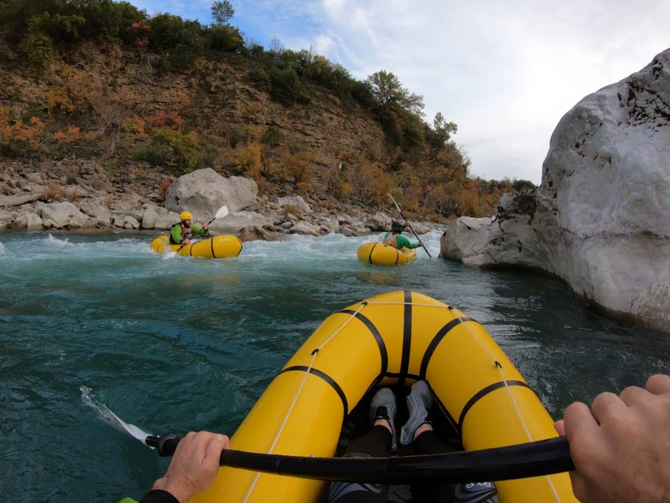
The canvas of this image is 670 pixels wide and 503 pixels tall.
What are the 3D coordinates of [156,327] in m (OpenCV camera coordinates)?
(-1.87, 0.79, 4.01)

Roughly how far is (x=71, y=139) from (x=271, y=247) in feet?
43.4

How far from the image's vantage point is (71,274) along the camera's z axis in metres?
5.99

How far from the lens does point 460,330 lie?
263 centimetres

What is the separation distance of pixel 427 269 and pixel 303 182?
12846 millimetres

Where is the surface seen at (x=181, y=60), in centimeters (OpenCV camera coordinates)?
(-981, -1222, 2396)

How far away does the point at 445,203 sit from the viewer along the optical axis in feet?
83.1

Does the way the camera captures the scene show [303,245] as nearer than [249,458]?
No

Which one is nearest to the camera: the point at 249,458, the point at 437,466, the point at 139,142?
the point at 437,466

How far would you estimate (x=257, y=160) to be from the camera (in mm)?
19008

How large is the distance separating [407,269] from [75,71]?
2257 centimetres

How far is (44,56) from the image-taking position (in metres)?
19.4

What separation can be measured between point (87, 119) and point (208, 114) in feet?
22.0

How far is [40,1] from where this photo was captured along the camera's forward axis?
2002 centimetres

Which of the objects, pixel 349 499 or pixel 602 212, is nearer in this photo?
pixel 349 499

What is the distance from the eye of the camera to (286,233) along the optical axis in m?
13.4

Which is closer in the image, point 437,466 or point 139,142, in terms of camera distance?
point 437,466

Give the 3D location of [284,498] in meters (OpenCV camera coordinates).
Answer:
(-0.19, 0.93, 1.50)

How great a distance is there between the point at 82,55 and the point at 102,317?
78.7ft

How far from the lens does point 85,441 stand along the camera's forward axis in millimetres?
2280

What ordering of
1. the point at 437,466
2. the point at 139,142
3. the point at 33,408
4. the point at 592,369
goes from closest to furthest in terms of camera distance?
the point at 437,466 → the point at 33,408 → the point at 592,369 → the point at 139,142

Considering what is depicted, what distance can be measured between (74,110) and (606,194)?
23.1m

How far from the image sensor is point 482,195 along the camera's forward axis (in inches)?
1106
